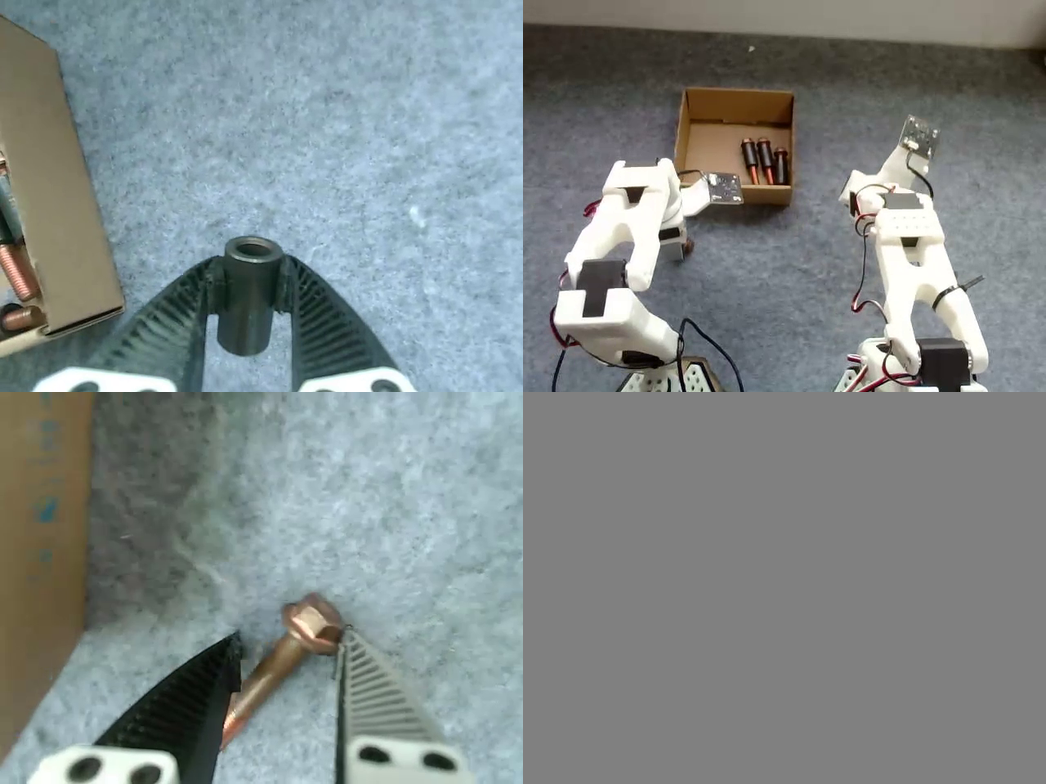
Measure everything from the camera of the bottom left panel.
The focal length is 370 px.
Compute the depth of pixel <171, 454> in camera coordinates. (Unit: m) Leave out the unit. 0.096
Calculate the distance from the copper bolt seen at <274, 669> to pixel <8, 743>. (Unit: m) Leave out the unit. 0.072
At what distance from the camera does the copper bolt seen at <274, 669> appear? (Unit: m) Leave out the unit. 0.120
What distance is pixel <8, 743> from the camera at? (Unit: m) Leave out the unit. 0.075
how far apart pixel <111, 405> and pixel <383, 528>
(Unit: m) Leave out the unit. 0.079
I want to know how far pixel <383, 528> is from the camera. (Unit: m) Leave out the unit. 0.108
Estimate the real-world distance between pixel <171, 454> and pixel <452, 417>. (Unit: m) Leave out the unit. 0.074
What's the distance between pixel <225, 694> and pixel <311, 626>? (Unit: m) Leave out the unit. 0.033
